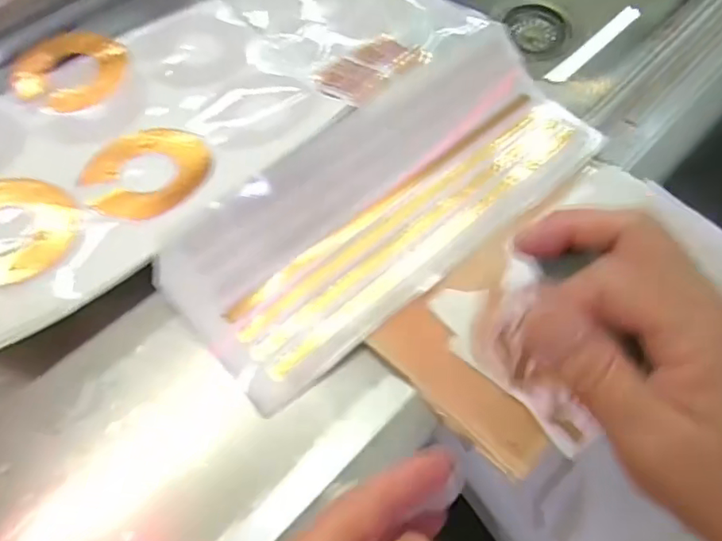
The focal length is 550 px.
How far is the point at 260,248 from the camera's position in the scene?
366 mm

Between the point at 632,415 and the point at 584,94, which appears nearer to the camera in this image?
the point at 632,415

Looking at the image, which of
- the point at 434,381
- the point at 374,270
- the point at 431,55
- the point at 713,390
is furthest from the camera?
the point at 431,55

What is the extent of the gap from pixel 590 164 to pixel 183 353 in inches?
12.38

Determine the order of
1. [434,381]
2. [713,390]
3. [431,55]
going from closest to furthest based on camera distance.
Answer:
[713,390], [434,381], [431,55]

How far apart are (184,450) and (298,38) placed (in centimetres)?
34.2

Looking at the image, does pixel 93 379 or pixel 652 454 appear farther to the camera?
pixel 93 379

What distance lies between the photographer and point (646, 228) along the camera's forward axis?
202mm

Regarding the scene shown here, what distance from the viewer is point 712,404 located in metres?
0.167

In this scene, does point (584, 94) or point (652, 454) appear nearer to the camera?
point (652, 454)

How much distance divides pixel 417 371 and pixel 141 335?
0.173 meters

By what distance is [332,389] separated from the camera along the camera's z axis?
340mm

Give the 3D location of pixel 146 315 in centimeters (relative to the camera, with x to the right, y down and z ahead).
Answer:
(-13.4, 2.8, 34.4)

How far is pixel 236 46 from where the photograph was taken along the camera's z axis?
0.467 m

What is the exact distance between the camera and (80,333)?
1.101ft

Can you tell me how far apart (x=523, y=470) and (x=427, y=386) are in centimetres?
6.8

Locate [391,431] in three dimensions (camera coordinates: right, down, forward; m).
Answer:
(0.018, 0.093, 0.316)

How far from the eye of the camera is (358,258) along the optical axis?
37.1cm

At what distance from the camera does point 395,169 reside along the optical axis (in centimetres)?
39.8

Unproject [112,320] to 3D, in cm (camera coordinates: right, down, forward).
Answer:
(-15.5, 3.1, 34.1)

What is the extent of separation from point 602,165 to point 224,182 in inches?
10.81

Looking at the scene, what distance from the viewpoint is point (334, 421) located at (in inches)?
13.22

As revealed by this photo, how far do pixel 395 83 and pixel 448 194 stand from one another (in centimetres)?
9.6
